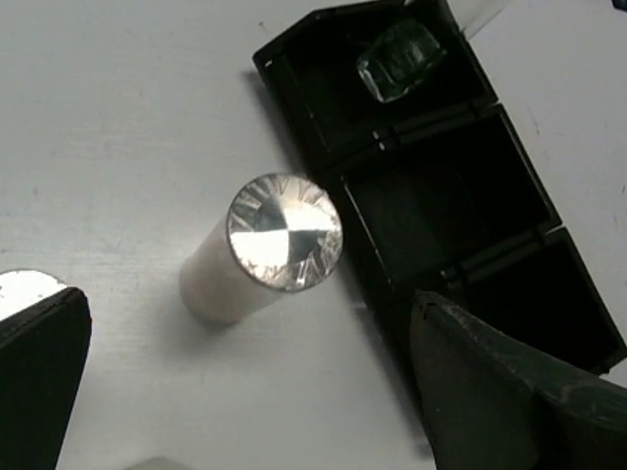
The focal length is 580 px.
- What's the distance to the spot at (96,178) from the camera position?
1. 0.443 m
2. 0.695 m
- 1
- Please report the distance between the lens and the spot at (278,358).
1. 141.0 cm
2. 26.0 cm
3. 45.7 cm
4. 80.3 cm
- 3
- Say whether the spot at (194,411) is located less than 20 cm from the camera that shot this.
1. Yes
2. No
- 2
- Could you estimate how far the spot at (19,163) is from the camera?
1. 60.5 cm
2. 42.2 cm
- 2
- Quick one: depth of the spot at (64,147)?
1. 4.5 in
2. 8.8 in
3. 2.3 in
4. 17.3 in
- 4
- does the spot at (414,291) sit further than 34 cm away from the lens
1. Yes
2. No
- 1
